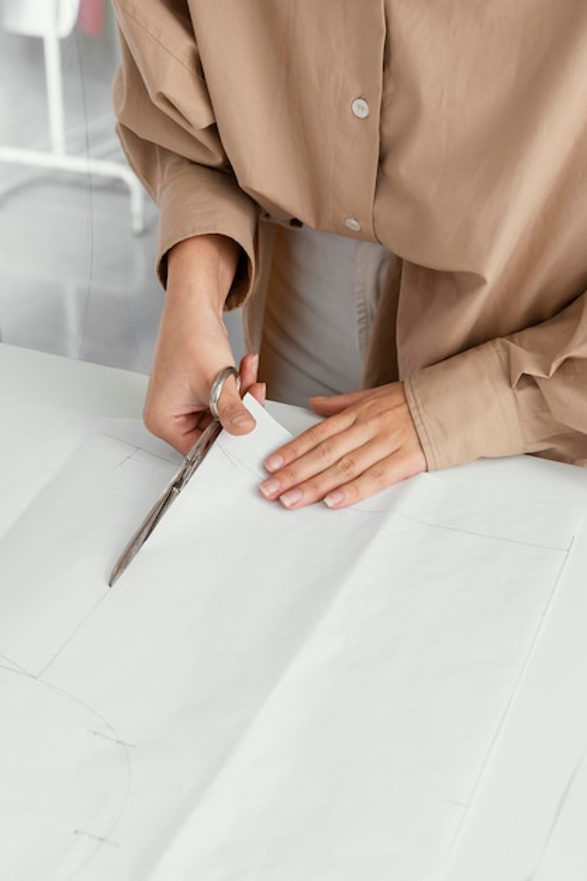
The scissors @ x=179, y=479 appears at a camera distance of 1.41 m.
